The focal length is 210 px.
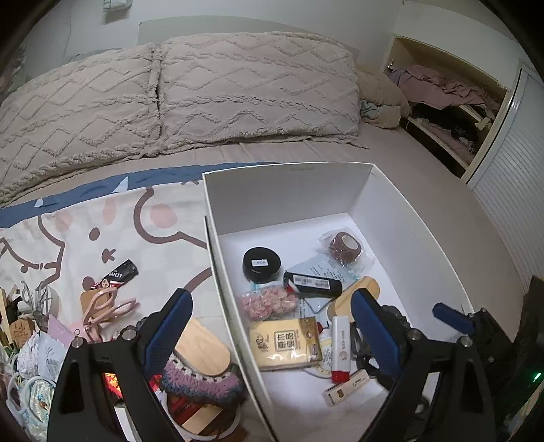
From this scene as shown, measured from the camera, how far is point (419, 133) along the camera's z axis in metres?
0.864

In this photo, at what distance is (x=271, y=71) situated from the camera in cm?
47.2

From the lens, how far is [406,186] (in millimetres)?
530

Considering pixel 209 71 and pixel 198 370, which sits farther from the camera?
pixel 209 71

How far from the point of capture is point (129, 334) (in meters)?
0.064

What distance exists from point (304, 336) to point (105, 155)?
0.559m

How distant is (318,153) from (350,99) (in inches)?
11.31

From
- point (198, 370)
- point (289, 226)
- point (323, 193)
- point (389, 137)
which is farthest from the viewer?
point (389, 137)

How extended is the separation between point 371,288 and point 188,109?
565 mm

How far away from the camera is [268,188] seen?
0.867 ft

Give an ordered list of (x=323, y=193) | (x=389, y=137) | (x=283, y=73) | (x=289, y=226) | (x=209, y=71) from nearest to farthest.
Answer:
1. (x=323, y=193)
2. (x=289, y=226)
3. (x=209, y=71)
4. (x=283, y=73)
5. (x=389, y=137)

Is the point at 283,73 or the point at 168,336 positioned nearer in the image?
the point at 168,336

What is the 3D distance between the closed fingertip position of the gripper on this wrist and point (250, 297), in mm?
115

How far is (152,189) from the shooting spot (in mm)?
296

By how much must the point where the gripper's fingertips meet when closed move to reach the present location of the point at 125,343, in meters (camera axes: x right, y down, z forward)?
(-0.057, 0.009, -0.071)

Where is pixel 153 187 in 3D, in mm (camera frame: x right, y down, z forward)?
(-189, -75, 296)

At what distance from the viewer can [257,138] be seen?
0.526 meters

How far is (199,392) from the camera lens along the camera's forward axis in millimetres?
150

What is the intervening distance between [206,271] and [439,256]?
31.4cm

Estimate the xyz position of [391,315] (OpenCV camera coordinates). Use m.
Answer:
(0.056, 0.037, 0.079)

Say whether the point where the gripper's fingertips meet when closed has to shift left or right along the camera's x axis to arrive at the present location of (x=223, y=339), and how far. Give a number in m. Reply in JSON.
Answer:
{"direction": "left", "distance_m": 0.053}

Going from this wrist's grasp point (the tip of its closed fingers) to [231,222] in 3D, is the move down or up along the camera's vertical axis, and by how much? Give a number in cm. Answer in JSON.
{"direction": "up", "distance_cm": 5.1}

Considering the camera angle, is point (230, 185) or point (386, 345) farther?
point (230, 185)

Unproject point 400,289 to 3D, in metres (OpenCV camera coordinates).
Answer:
(0.209, 0.090, 0.281)

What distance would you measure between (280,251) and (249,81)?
480 mm

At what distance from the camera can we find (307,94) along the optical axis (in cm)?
52.7

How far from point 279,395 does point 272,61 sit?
744 millimetres
